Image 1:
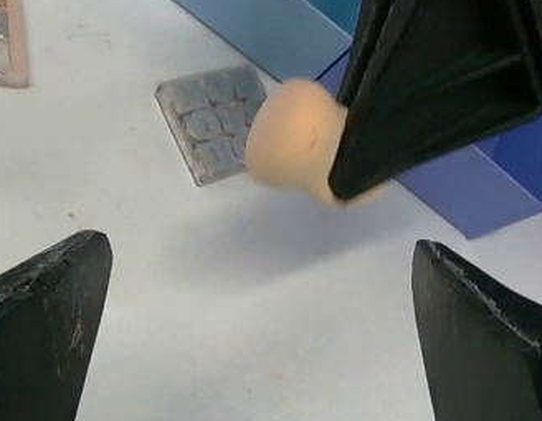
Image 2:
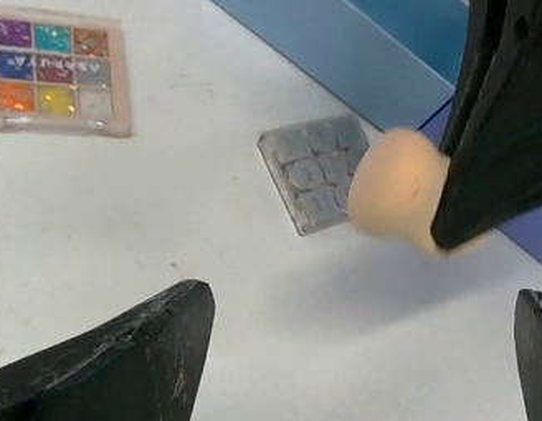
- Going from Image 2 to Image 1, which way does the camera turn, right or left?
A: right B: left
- A
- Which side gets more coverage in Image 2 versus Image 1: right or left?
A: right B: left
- B
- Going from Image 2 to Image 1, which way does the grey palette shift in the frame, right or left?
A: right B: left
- B
